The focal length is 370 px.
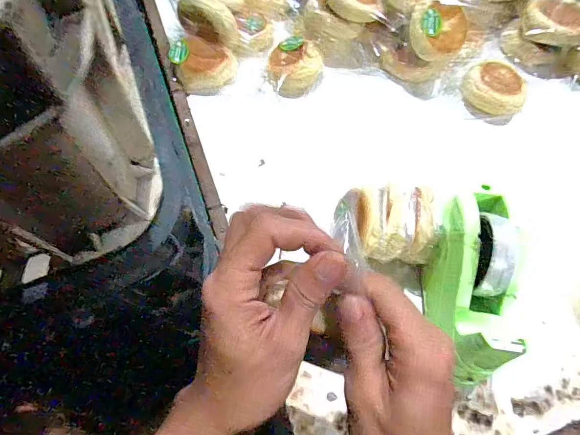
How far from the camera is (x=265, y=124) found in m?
0.561

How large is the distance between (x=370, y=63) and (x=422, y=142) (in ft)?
0.538

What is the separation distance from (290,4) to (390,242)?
0.457 m

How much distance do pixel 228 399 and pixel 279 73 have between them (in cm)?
48.5

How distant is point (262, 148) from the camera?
21.42 inches

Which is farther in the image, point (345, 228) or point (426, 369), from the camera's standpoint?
point (345, 228)

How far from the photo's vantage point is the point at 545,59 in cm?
59.6

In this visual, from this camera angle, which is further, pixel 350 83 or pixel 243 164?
pixel 350 83

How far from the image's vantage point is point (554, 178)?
1.736 ft

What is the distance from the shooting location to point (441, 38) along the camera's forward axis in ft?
1.786

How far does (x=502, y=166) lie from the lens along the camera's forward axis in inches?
20.98

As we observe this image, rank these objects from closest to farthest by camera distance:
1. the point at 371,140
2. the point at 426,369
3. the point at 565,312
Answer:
the point at 426,369
the point at 565,312
the point at 371,140

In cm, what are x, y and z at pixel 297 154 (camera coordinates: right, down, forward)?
(1.0, -9.2, 54.3)

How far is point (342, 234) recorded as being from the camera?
449 mm

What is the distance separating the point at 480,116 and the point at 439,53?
0.113m

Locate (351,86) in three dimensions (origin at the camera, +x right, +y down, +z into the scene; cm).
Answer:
(9.8, -20.6, 59.1)

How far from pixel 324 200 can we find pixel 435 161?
0.171 metres

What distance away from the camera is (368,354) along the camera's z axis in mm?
200

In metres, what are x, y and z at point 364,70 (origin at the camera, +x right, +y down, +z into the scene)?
(0.121, -0.241, 0.611)

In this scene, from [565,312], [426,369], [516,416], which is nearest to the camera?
[426,369]

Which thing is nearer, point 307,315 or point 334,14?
point 307,315

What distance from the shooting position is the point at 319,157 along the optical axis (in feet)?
1.779

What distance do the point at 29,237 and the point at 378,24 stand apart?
57.6cm
